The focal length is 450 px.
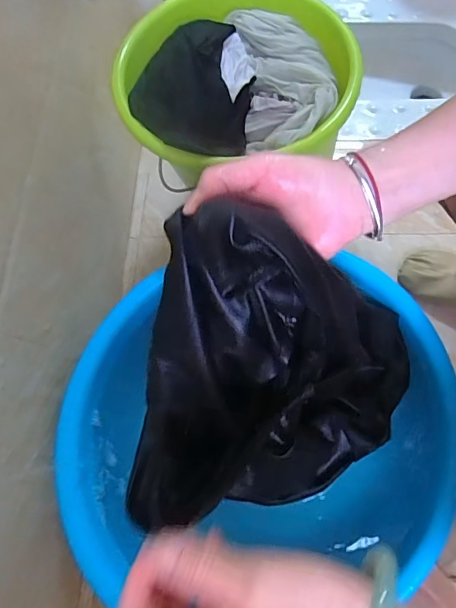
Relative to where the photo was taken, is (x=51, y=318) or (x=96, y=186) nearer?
(x=51, y=318)

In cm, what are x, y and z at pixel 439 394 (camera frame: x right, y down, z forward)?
(28.1, 11.7, 56.2)

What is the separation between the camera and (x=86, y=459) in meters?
0.635

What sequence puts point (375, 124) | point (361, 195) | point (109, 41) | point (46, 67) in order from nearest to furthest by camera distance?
point (361, 195) → point (46, 67) → point (109, 41) → point (375, 124)

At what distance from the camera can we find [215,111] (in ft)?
1.829

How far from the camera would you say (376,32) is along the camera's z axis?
3.101ft

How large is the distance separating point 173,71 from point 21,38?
0.181 m

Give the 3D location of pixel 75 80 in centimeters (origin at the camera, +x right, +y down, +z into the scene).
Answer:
(-20.5, -32.3, 68.6)

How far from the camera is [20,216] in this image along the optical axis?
0.586m

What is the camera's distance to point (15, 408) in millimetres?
600

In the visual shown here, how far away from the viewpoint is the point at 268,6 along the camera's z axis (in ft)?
2.034

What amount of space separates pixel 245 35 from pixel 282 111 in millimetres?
151

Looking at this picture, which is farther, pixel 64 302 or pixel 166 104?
pixel 64 302

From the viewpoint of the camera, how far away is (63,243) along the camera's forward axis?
2.157ft

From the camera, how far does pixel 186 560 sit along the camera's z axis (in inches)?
10.46

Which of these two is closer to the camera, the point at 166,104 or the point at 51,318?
the point at 166,104

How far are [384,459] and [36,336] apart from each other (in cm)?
46.4

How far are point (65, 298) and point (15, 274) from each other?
0.103 meters

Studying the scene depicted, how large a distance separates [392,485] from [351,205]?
0.416m

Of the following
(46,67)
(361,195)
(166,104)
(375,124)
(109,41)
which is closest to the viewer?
(361,195)

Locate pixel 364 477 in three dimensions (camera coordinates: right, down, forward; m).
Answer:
(0.182, 0.221, 0.582)

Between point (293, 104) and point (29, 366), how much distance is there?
0.459 metres

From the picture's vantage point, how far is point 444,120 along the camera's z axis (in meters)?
0.305
